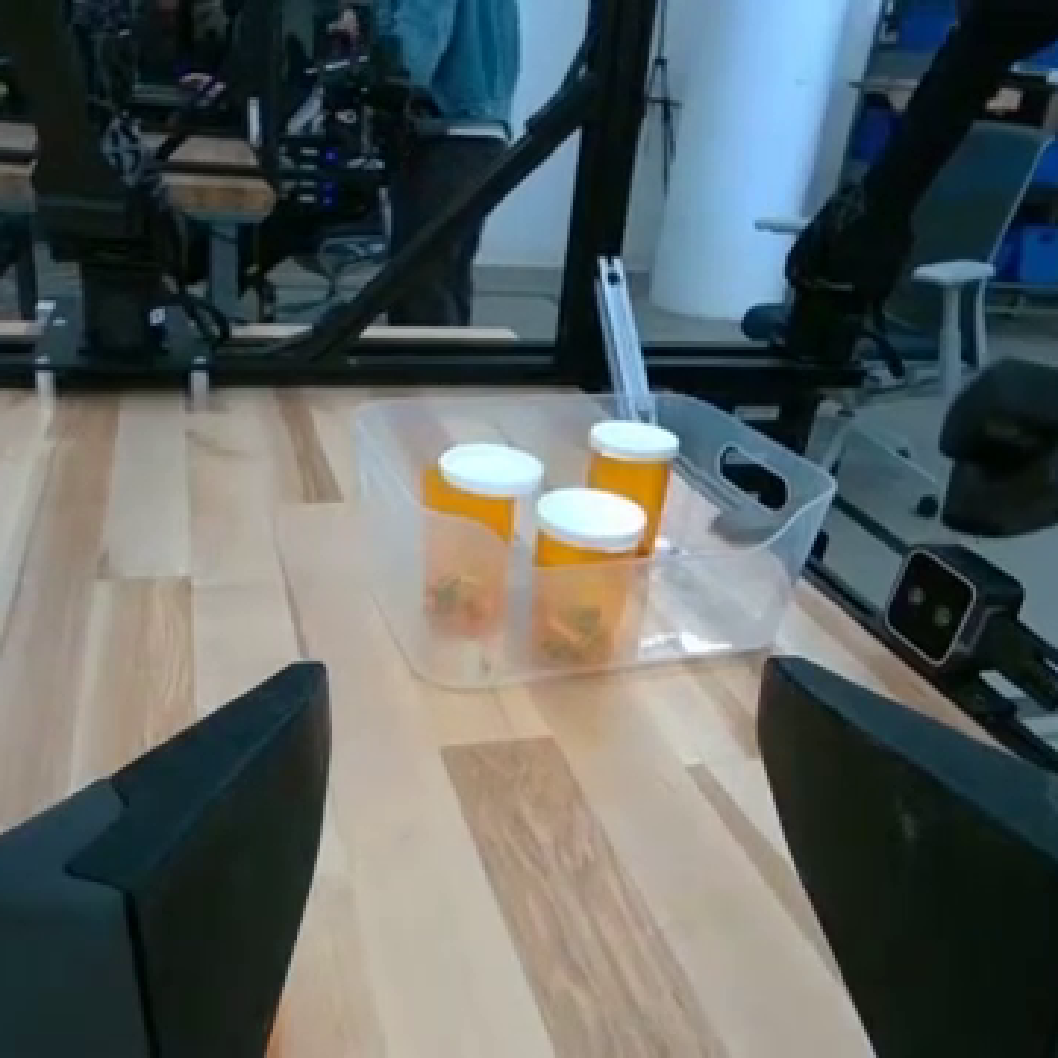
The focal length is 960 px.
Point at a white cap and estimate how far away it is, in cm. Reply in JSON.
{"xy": [589, 515], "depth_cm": 39.8}
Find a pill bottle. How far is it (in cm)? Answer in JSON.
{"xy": [633, 445], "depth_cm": 43.1}
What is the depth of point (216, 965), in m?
0.073
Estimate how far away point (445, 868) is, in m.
0.313
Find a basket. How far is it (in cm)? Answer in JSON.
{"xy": [712, 589], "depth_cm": 41.4}
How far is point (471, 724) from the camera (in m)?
0.382
